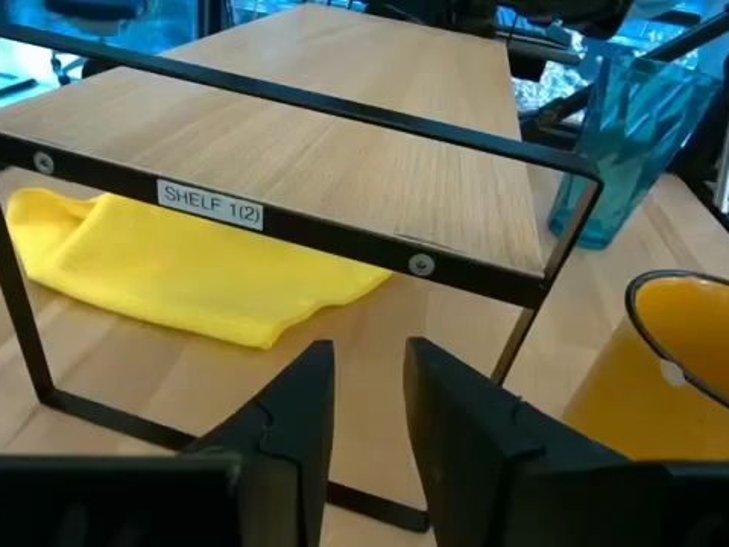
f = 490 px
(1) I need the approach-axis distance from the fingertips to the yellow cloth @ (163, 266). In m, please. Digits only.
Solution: 0.206
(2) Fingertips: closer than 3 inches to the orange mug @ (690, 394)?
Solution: nope
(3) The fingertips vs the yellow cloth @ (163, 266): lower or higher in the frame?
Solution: lower
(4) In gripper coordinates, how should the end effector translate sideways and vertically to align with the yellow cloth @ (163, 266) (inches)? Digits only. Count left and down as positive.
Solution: (4.6, 1.8)
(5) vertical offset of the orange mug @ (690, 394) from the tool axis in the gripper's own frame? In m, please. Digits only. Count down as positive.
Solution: 0.048
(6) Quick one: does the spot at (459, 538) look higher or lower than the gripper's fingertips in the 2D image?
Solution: lower
